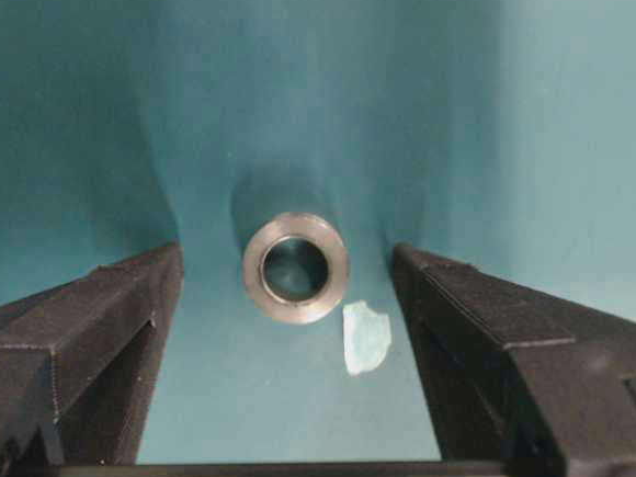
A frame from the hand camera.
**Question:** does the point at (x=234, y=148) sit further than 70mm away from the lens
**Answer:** yes

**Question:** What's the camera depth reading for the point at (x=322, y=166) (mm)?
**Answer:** 149mm

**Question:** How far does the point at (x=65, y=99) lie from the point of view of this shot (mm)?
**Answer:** 146mm

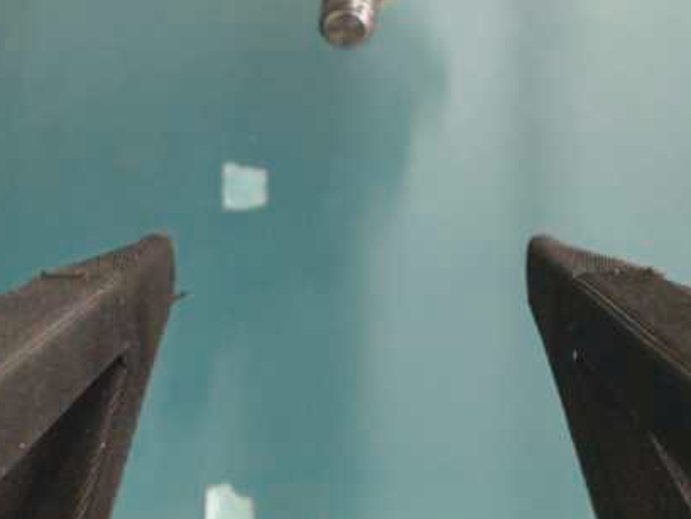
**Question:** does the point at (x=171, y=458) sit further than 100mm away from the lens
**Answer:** yes

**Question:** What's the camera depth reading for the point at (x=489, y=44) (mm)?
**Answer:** 295mm

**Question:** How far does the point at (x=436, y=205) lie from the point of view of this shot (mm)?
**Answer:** 277mm

